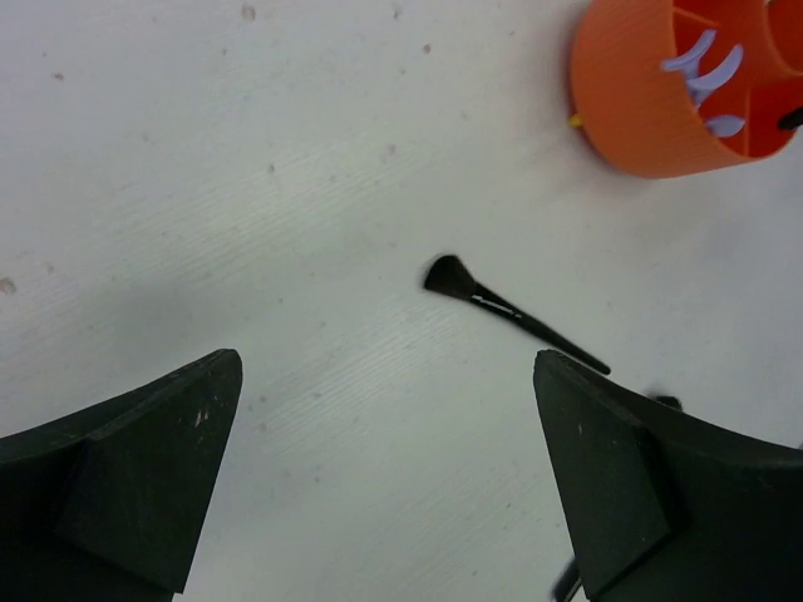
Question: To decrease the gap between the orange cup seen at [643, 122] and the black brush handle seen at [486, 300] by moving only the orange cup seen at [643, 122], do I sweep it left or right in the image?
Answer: left

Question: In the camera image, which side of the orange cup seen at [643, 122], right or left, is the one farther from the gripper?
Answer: right

